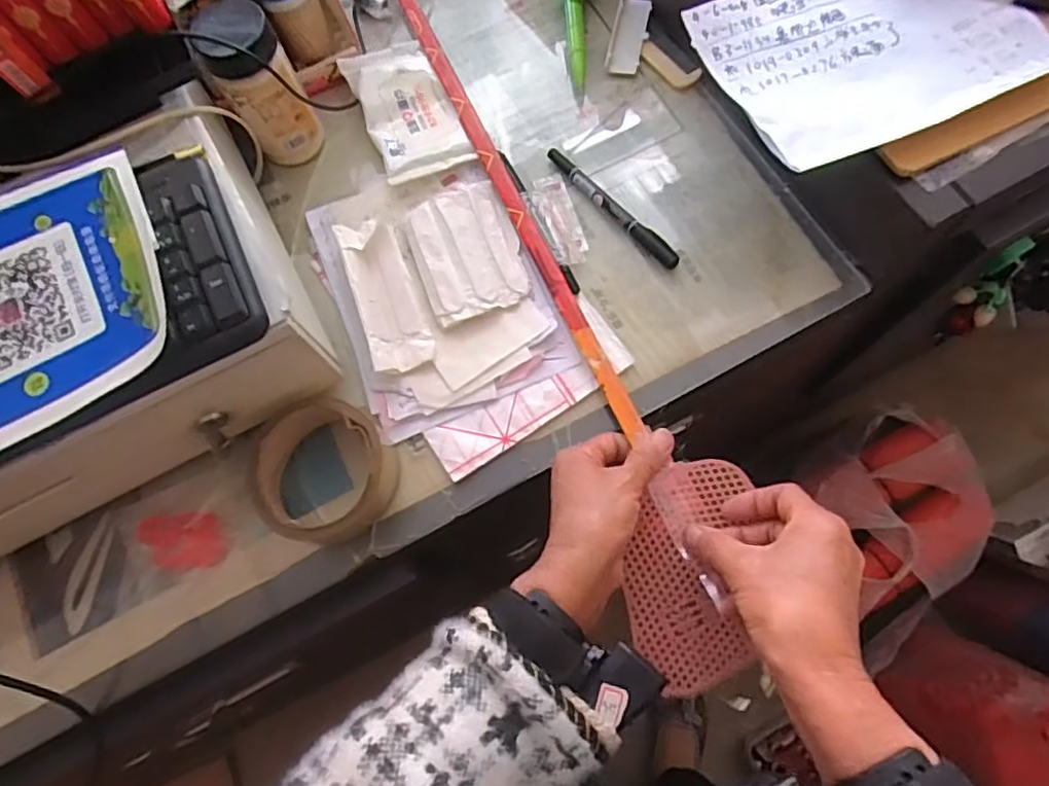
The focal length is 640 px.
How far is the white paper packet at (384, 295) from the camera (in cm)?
47.0
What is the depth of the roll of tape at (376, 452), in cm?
42.9
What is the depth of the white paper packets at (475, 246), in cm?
48.4
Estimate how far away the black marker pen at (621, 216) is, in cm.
49.7
